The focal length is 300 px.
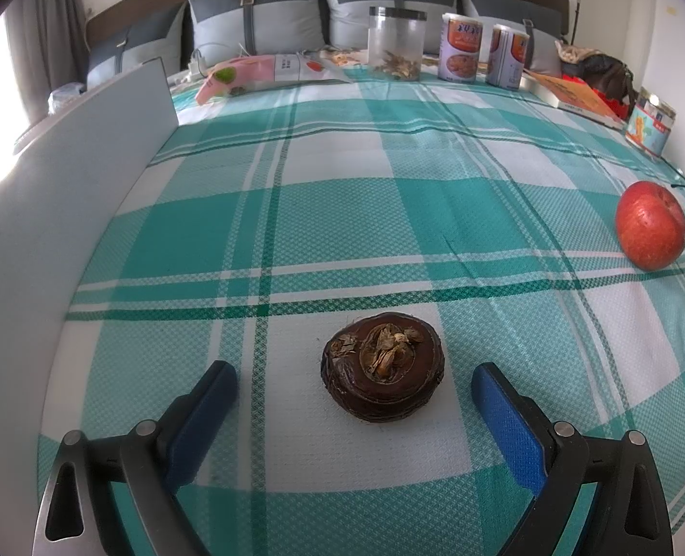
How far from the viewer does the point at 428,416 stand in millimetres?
100

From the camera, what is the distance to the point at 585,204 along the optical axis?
0.587ft

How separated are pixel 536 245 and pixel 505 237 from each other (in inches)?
0.86

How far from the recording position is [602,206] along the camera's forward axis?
0.588 ft

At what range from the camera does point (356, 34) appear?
2.870 ft

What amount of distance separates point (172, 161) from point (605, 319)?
354mm

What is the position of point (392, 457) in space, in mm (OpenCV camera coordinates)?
(17, 64, 91)

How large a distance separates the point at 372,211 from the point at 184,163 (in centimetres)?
18.1

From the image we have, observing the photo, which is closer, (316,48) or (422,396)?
(422,396)

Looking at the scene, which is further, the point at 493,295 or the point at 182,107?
the point at 182,107

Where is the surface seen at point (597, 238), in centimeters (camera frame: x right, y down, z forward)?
(18.3, -3.0, 15.5)

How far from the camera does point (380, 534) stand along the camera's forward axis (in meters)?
0.07

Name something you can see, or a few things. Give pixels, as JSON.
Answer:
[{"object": "apple", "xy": [650, 224]}, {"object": "grey board", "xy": [65, 195]}, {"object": "clear jar", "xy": [396, 43]}]

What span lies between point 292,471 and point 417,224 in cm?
13.7

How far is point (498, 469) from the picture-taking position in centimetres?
8.3

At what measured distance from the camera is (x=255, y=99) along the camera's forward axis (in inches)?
12.84

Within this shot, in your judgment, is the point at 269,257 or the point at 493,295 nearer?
the point at 493,295

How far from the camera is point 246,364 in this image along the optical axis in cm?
11.6
